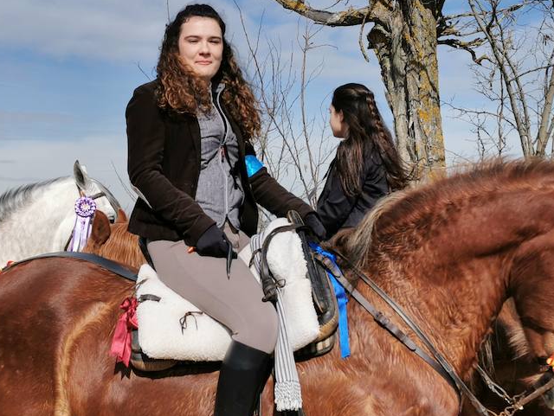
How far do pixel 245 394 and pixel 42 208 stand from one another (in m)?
2.82

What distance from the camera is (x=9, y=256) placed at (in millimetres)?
5063

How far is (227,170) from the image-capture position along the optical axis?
323cm

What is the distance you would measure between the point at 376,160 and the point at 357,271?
176 cm

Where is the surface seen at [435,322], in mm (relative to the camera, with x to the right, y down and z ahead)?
(608, 438, 2968)

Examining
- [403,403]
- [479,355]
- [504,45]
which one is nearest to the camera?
[403,403]

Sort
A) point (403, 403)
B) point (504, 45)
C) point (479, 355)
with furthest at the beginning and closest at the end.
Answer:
point (504, 45)
point (479, 355)
point (403, 403)

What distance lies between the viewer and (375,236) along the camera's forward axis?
316 centimetres

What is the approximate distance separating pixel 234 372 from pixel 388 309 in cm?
63

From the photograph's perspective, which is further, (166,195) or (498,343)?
(498,343)

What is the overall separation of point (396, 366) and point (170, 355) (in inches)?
33.6

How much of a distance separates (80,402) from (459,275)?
1.65 metres

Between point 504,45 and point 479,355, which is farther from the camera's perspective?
point 504,45

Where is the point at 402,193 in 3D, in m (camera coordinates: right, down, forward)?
(0.51, -0.06, 3.17)

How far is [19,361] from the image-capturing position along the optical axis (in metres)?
3.35

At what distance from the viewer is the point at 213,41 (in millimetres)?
3202

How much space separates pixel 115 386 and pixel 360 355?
1.02 metres

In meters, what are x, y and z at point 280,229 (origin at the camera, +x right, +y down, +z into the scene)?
(0.01, 0.08, 3.01)

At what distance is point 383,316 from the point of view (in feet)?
9.56

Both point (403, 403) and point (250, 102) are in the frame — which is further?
point (250, 102)

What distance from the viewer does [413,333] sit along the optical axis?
2894 millimetres

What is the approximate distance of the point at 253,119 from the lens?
3.33 metres

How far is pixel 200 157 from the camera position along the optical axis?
315 cm
